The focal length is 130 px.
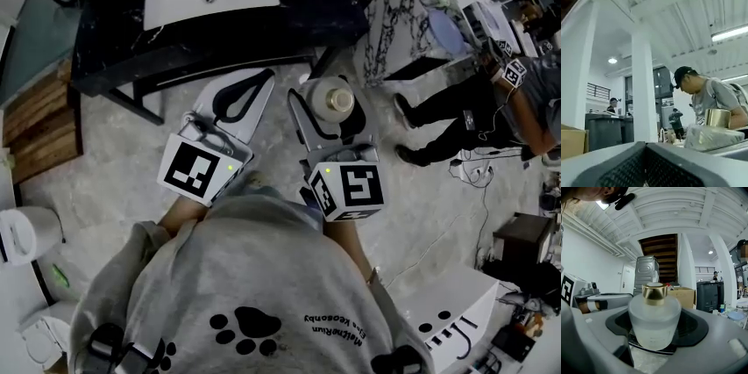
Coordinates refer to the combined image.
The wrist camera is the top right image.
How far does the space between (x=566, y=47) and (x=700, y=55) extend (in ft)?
9.65

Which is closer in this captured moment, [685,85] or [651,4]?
[685,85]

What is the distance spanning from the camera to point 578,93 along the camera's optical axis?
1030mm

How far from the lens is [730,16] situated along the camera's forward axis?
6.709ft

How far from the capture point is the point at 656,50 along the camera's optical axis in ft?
8.55

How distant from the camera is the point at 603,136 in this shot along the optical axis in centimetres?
133.5

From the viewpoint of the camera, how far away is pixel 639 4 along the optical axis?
5.546 ft

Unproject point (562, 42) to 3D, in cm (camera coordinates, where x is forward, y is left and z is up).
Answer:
(146.2, 123.2, 66.2)

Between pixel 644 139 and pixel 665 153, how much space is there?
160.8cm

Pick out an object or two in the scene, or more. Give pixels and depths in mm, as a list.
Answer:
- white column (644, 84): 1773 mm

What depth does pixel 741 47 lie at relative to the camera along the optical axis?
3001mm

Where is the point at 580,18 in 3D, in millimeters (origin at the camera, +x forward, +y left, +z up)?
(1375, 928, 946)

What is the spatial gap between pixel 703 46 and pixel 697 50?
19.7 cm

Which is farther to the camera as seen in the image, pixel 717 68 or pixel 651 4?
pixel 717 68

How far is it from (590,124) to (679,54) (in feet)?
9.07

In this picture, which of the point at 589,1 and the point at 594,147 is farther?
the point at 589,1

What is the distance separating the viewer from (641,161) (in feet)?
0.33

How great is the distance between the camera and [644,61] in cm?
185.3
